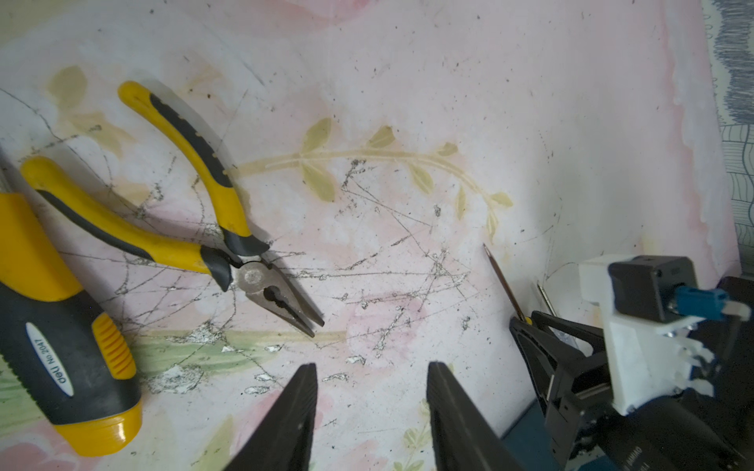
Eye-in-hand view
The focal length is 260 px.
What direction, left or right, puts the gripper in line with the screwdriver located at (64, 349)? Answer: left
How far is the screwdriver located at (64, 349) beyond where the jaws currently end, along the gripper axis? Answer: 2.4 cm
